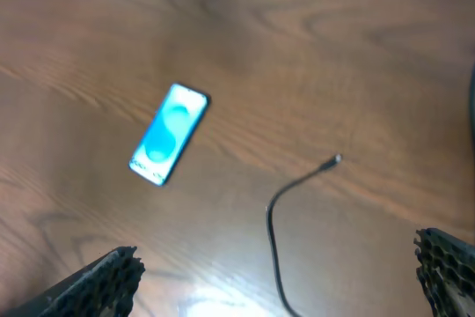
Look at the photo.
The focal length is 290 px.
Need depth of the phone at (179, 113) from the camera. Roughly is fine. 454 mm.
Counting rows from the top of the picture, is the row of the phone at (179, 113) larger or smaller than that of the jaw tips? Smaller.
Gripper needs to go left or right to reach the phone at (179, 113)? Left.
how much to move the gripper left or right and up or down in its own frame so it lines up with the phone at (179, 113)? Left by 140 mm and down by 53 mm.
